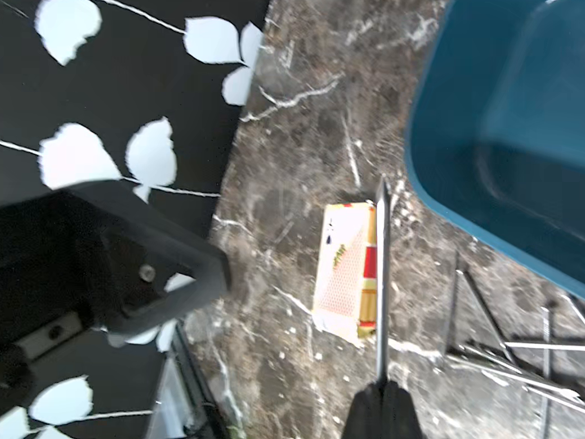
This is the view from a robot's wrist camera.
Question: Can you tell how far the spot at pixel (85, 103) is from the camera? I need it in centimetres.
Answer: 63.5 centimetres

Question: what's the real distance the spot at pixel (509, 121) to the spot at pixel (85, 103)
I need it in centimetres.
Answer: 61.1 centimetres

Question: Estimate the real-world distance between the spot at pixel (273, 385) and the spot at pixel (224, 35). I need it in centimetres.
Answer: 52.8 centimetres

